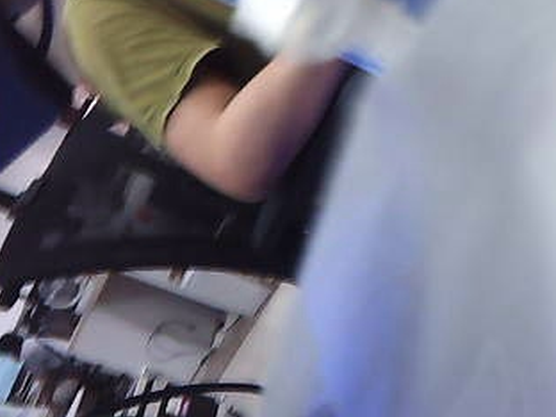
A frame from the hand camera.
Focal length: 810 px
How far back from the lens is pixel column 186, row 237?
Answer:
44.3 in.
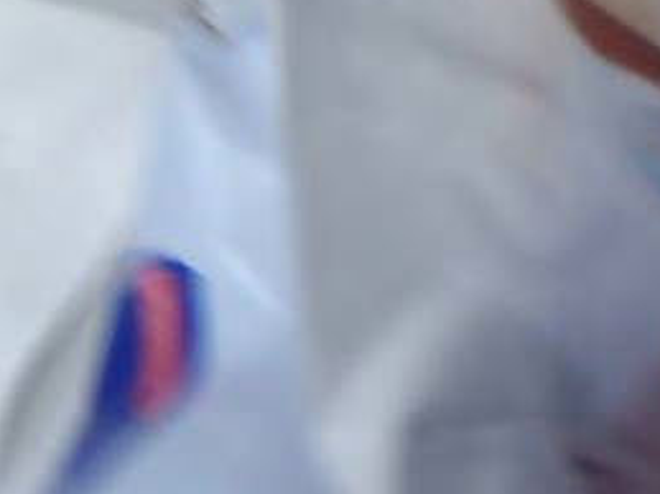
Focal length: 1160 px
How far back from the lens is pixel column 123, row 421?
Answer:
5.4 in.
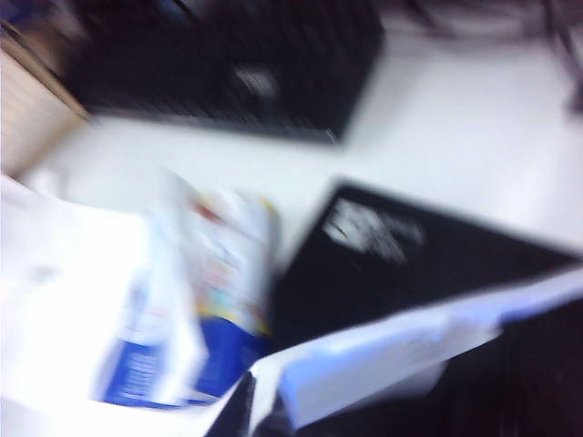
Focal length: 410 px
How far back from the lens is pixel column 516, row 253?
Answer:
11.9 in.
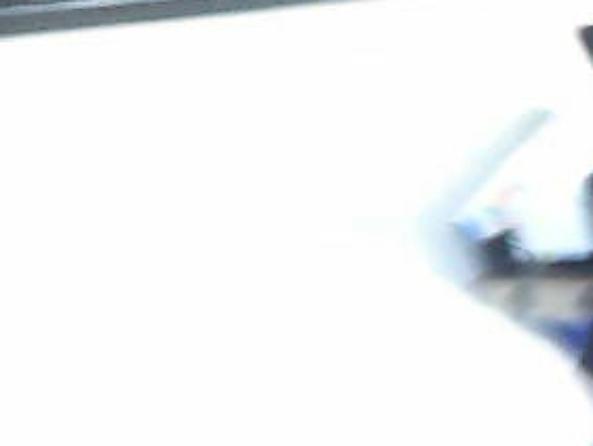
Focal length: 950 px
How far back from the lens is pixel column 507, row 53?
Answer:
16.7 in.
